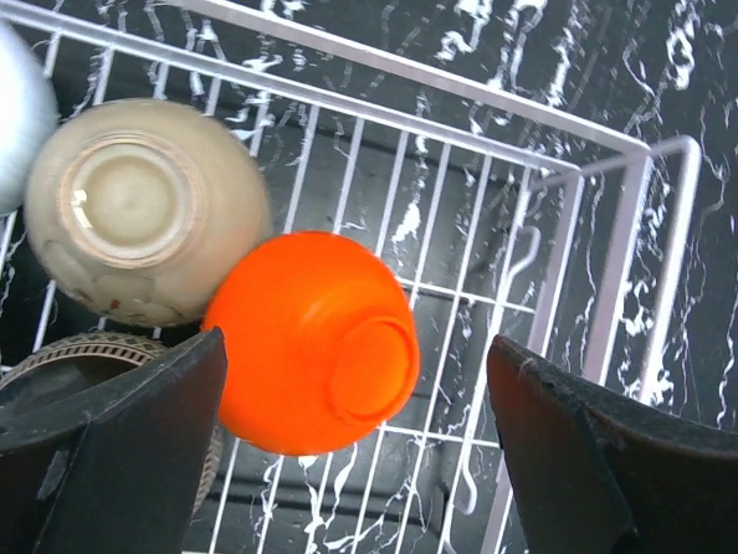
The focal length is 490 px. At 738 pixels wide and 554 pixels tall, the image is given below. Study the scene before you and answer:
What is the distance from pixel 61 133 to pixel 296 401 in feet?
0.479

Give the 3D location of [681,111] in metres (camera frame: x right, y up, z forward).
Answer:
(0.237, 0.126, 0.371)

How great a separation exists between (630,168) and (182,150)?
0.212m

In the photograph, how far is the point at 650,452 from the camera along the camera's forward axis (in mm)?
65

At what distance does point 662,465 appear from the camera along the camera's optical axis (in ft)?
0.203

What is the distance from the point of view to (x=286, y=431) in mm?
206

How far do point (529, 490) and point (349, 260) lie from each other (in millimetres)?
132

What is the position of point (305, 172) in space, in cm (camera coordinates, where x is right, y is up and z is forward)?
(-4.0, 6.6, 30.7)

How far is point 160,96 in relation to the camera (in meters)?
0.285

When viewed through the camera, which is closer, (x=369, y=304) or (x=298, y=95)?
(x=369, y=304)

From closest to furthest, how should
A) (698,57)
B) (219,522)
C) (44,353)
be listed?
(44,353)
(219,522)
(698,57)

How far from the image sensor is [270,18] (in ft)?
0.634

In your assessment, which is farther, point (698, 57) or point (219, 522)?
point (698, 57)

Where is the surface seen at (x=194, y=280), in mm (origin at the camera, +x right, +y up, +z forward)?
(-74, -1, 204)

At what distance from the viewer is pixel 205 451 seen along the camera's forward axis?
0.129 meters

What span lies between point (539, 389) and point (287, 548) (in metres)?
0.267

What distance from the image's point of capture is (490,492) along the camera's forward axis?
33.8cm

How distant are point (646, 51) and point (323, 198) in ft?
0.882

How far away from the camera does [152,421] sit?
9.6 centimetres

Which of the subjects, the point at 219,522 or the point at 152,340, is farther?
the point at 219,522

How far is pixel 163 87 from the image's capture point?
0.286 meters

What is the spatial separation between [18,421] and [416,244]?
0.265 m

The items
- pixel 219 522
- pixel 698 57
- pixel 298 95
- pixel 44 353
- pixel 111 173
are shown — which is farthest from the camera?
pixel 698 57
